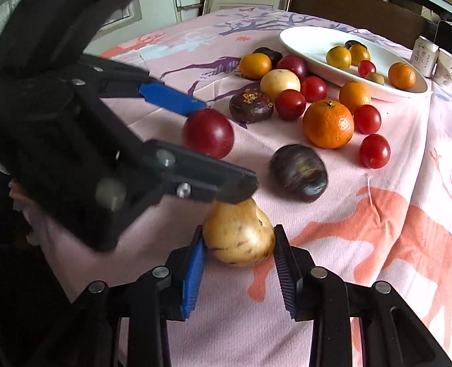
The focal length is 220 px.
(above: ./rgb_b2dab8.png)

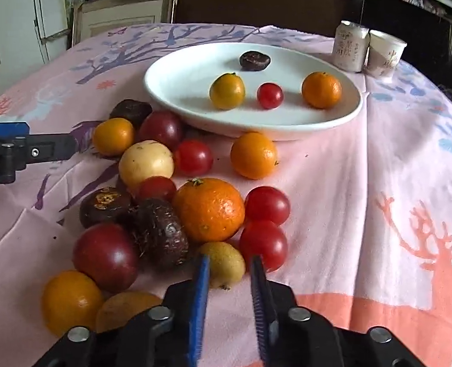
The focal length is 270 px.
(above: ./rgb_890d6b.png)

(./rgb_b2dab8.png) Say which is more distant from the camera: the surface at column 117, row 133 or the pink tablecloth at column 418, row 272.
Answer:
pink tablecloth at column 418, row 272
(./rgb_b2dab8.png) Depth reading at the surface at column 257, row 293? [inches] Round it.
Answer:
4
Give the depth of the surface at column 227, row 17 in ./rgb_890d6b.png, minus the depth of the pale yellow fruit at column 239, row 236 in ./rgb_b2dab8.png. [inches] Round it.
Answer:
39
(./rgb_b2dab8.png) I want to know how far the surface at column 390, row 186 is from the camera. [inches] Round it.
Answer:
6
